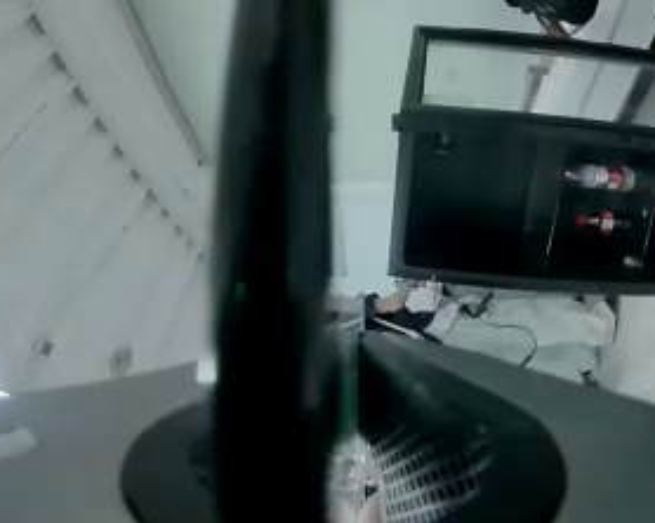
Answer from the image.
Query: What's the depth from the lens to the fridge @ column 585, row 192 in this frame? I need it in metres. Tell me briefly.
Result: Depth: 0.87 metres.
